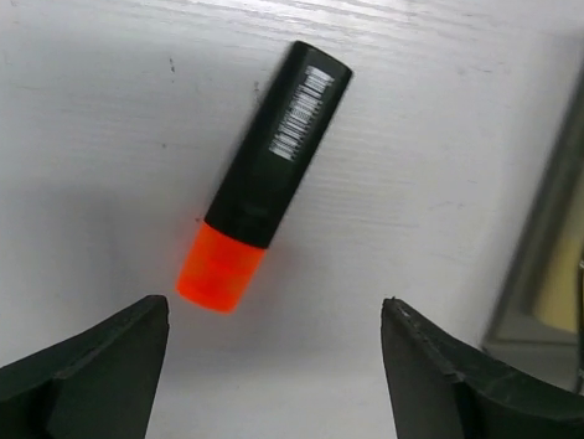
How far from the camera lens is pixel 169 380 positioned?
220 millimetres

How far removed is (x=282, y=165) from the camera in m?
0.18

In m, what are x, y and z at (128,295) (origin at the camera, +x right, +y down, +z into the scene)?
(-0.069, 0.032, 0.202)

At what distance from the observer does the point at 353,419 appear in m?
0.25

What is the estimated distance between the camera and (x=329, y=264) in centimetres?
21.1

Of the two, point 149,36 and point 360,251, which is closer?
point 149,36

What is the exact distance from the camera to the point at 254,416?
0.771 feet

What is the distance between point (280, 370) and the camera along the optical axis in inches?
8.96

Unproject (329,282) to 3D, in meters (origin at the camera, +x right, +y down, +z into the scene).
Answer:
(0.016, 0.028, 0.214)

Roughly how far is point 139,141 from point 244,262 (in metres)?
0.06

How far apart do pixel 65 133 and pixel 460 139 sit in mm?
151

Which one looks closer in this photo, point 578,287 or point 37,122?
point 37,122

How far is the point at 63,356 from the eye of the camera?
9.3cm

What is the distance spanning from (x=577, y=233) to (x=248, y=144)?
144 mm

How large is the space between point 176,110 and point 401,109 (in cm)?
8.5

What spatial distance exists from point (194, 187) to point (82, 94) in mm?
50

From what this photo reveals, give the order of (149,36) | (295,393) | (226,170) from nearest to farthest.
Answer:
1. (149,36)
2. (226,170)
3. (295,393)

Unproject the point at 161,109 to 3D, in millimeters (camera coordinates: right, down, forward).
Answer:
(-47, -39, 178)

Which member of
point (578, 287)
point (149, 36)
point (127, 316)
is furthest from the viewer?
point (578, 287)

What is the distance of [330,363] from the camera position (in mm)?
230

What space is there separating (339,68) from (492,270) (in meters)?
0.12

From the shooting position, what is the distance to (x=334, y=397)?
0.24m

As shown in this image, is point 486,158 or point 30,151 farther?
point 486,158
